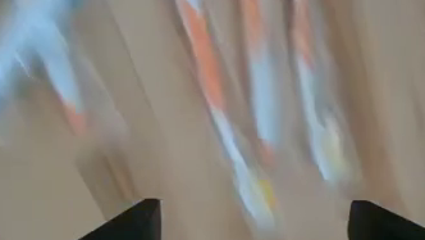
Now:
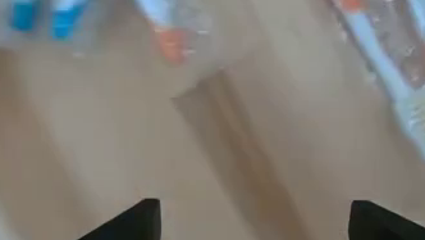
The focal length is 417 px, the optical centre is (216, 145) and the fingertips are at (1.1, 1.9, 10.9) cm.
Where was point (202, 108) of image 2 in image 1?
[99, 175]
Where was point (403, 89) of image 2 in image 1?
[242, 169]
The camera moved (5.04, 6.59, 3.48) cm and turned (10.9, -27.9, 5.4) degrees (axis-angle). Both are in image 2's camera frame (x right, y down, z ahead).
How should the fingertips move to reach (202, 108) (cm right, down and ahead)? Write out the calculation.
In image 1: (99, 175)
Lens distortion: small
With the camera's turn undone = (99, 175) rotated by (-10.9, 27.9, -5.4) degrees = (314, 259)
Shift in y = 259 - 108 = 151 px
Pixels from centre = 259 - 145 = 114 px
Depth = (focal length * move down - pixels from centre * move ahead) / shift = (417 * 6.59 - 114 * 3.48) / 151 = (2748.03 - 396.72) / 151 = 2351.31 / 151 = 15.6 cm
Right of the camera = (x - centre x) * depth / focal length = (202 - 216) * 15.6 / 417 = -0.5 cm
Down from the camera = (y - centre y) * depth / focal length = (108 - 145) * 15.6 / 417 = -1.4 cm
From the fingertips = (right, down, depth) - fingertips = (-0.5, -1.4, 15.6) - (1.1, 1.9, 10.9) = (-1.6, -3.3, 4.7) cm
Would the fingertips close on that exact spot? no
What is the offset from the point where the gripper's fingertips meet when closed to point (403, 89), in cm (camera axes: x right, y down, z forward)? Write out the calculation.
In image 1: (242, 169)
Lens distortion: small
With the camera's turn undone = (242, 169) rotated by (-10.9, 27.9, -5.4) degrees = (484, 249)
Shift in y = 249 - 89 = 160 px
Pixels from centre = 249 - 145 = 104 px
Depth = (focal length * move down - pixels from centre * move ahead) / shift = (417 * 6.59 - 104 * 3.48) / 160 = (2748.03 - 361.92) / 160 = 2386.11 / 160 = 14.9 cm
Right of the camera = (x - centre x) * depth / focal length = (403 - 216) * 14.9 / 417 = 6.7 cm
Down from the camera = (y - centre y) * depth / focal length = (89 - 145) * 14.9 / 417 = -2.0 cm
From the fingertips = (right, down, depth) - fingertips = (6.7, -2.0, 14.9) - (1.1, 1.9, 10.9) = (5.6, -3.9, 4.0) cm
Would the fingertips close on that exact spot? no
